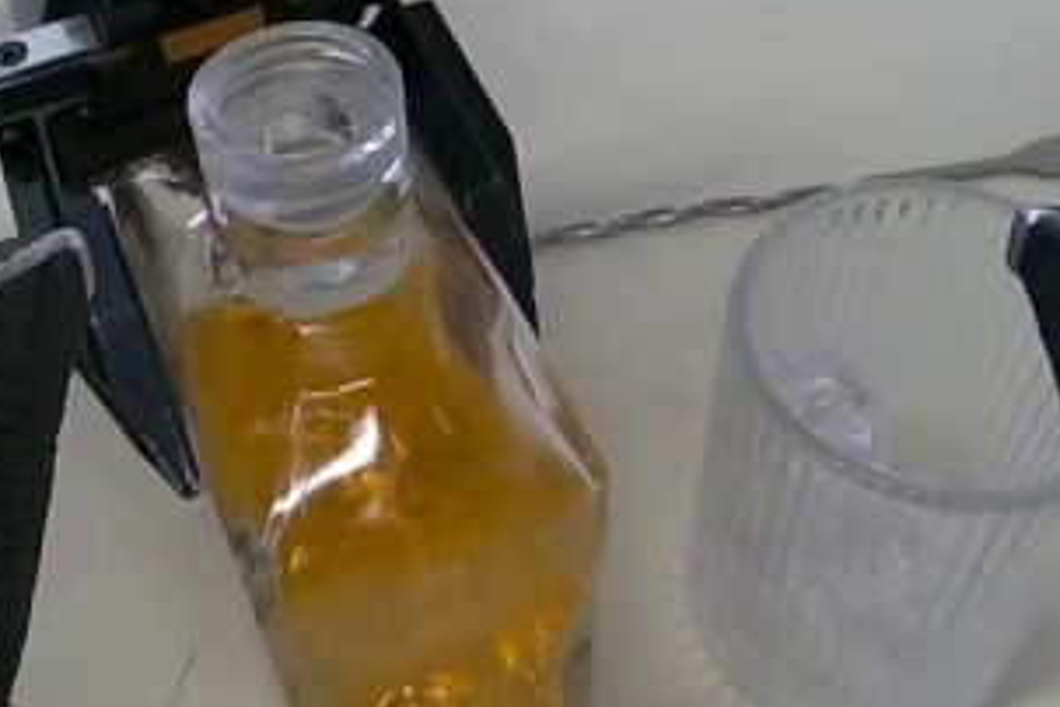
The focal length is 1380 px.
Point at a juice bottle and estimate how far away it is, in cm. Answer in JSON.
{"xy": [404, 477], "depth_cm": 18.8}
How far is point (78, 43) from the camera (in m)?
0.235
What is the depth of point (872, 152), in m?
0.376
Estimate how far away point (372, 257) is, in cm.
18.7
